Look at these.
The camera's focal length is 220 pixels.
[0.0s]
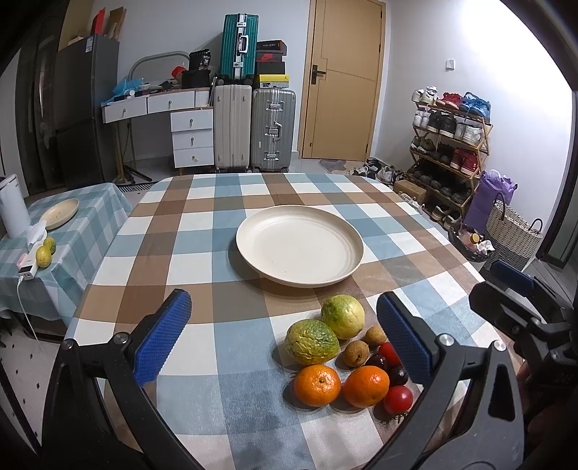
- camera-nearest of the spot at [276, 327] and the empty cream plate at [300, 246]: spot at [276, 327]
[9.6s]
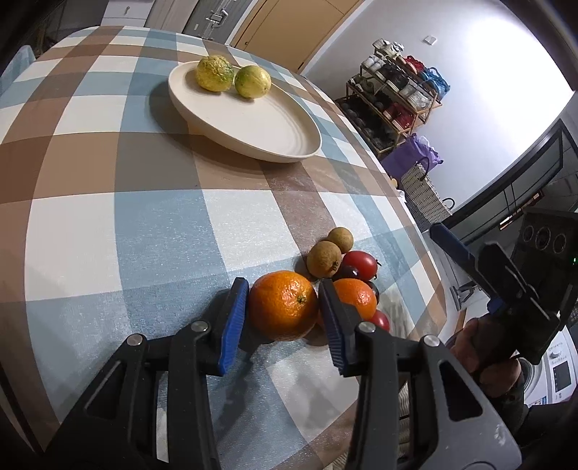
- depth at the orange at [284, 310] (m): 0.11
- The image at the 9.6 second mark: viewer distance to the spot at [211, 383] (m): 0.10
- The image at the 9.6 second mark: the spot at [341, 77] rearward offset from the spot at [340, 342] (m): 2.12
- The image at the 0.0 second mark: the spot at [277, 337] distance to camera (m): 0.25
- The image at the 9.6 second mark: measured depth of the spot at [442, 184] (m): 1.54
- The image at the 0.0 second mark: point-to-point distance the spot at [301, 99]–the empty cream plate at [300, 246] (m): 2.59
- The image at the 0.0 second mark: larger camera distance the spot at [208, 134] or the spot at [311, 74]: spot at [311, 74]
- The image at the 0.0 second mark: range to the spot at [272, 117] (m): 1.93
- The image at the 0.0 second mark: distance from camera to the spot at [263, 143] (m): 2.05
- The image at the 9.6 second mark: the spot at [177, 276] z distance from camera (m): 0.13
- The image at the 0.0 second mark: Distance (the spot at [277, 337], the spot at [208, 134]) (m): 2.05
